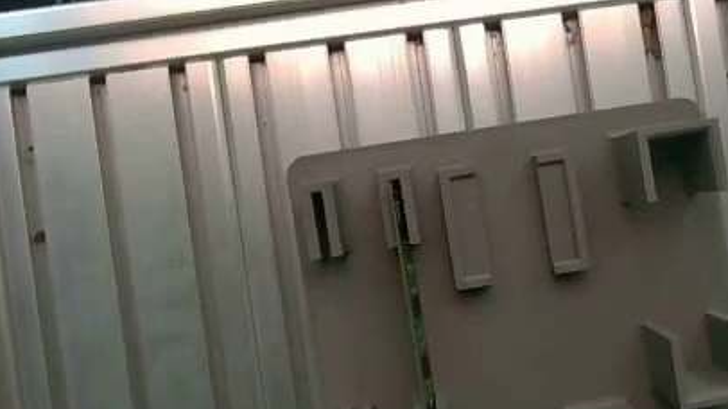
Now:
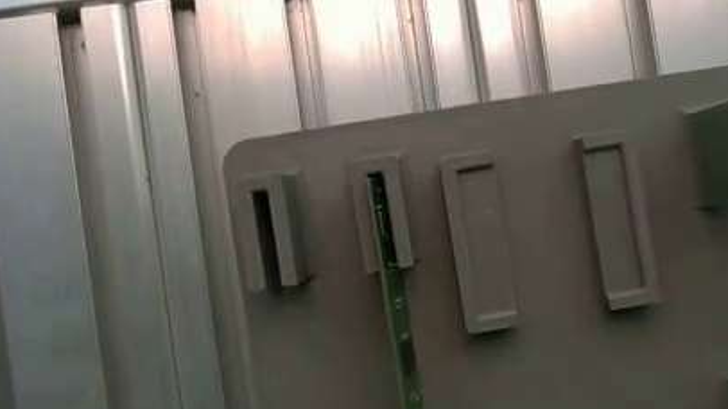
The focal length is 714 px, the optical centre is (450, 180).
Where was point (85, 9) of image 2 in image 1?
[188, 64]
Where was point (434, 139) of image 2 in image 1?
[434, 155]
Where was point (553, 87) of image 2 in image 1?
[517, 118]
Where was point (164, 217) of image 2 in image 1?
[244, 210]
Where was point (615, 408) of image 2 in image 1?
[561, 343]
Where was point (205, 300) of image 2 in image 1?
[273, 268]
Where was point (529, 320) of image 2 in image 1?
[500, 280]
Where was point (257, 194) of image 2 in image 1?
[314, 195]
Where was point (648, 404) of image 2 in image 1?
[583, 340]
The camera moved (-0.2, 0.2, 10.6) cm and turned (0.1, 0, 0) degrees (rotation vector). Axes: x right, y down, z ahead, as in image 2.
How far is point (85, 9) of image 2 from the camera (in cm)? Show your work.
In image 1: (188, 64)
Lens distortion: small
Without the rotation = (188, 64) rotated by (-0.1, 0, 0) degrees = (188, 65)
Disparity in x = 188 - 85 = 103 px
Pixels from centre = 188 - 450 = -262 px
Depth = (focal length × move right - pixels from centre × move ahead) / disparity = (714 × (-0.2) - (-262) × 10.6) / 103 = (-142.8 - (-2777.2)) / 103 = 2634.4 / 103 = 25.6 cm
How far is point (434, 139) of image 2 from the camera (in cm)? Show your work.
In image 1: (434, 155)
Lens distortion: small
Without the rotation = (434, 155) rotated by (-0.1, 0, 0) degrees = (434, 156)
Disparity in y = 156 - 139 = 17 px
Pixels from centre = 156 - 180 = -24 px
Depth = (focal length × move down - pixels from centre × move ahead) / disparity = (714 × 0.2 - (-24) × 10.6) / 17 = (142.8 - (-254.4)) / 17 = 397.2 / 17 = 23.4 cm
